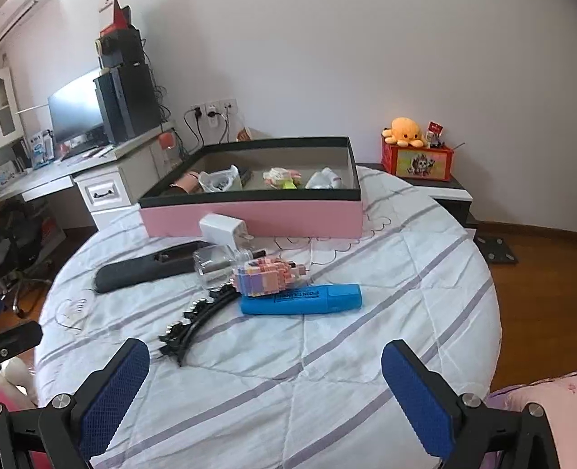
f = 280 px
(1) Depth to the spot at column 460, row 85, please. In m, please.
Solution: 1.082
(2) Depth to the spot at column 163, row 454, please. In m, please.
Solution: 0.121
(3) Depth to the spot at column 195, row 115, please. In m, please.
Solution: 1.332
